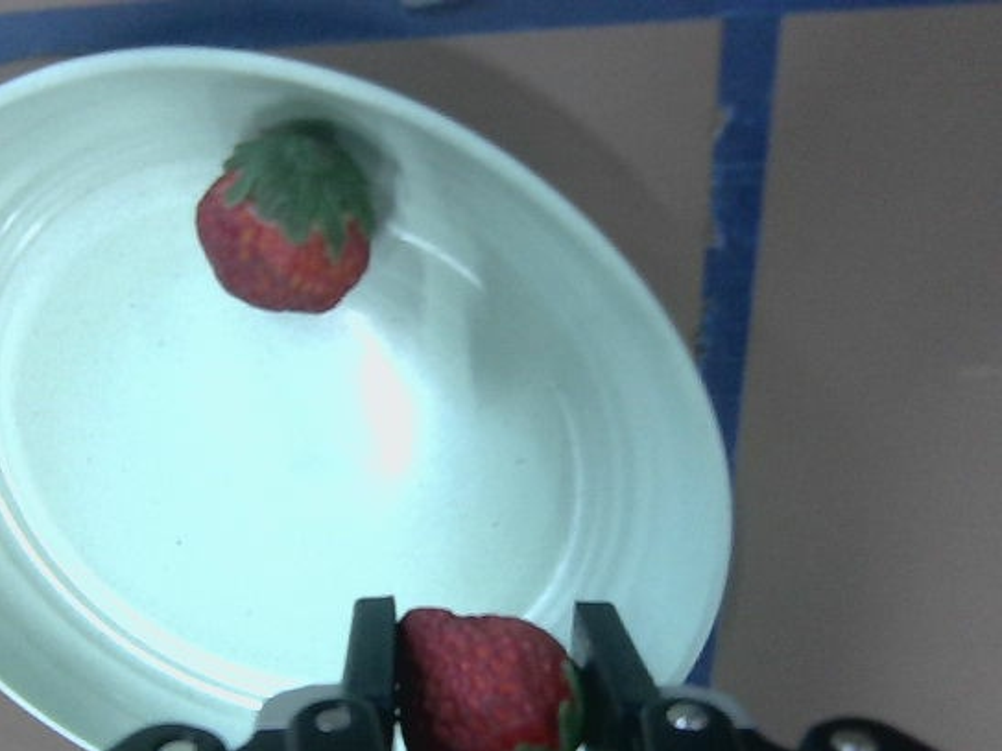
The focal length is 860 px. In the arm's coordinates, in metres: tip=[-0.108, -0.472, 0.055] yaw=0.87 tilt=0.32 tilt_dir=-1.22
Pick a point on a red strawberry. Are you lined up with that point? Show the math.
Red strawberry: at (488, 687)
Going straight down, the gripper lands at: (488, 649)
Offset right in the image ≈ 0.003 m
Offset up in the image ≈ 0.012 m, after correcting for the viewing angle (in raw pixels, the point is below the landing spot)
Image right, in the arm's axes = (cos(yaw), sin(yaw)) = (cos(0.87), sin(0.87)) = (0.645, 0.764)
Image up, in the arm's axes = (-sin(yaw), cos(yaw)) = (-0.764, 0.645)
Move = offset right × image right + offset up × image up = 0.003 × (0.645, 0.764) + 0.012 × (-0.764, 0.645) = (-0.007, 0.010) m
Goal = tip + move = (-0.108, -0.472) + (-0.007, 0.010) = (-0.115, -0.462) m
Distance to move = √((-0.007)² + 0.010²) = 0.012 m
Lined up (within 0.02 m)? 0.012 < 0.02, so yes
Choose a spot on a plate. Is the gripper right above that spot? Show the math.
Plate: at (139, 484)
Going straight down, the gripper lands at: (488, 649)
Offset right in the image ≈ -0.092 m
Offset up in the image ≈ 0.001 m
Image right, in the arm's axes = (cos(yaw), sin(yaw)) = (cos(0.87), sin(0.87)) = (0.645, 0.764)
Image up, in the arm's axes = (-sin(yaw), cos(yaw)) = (-0.764, 0.645)
Move = offset right × image right + offset up × image up = -0.092 × (0.645, 0.764) + 0.001 × (-0.764, 0.645) = (-0.060, -0.070) m
Goal = tip + move = (-0.108, -0.472) + (-0.060, -0.070) = (-0.168, -0.542) m
Distance to move = √((-0.060)² + (-0.070)²) = 0.092 m
Lined up (within 0.02 m)? 0.092 ≥ 0.02, so no
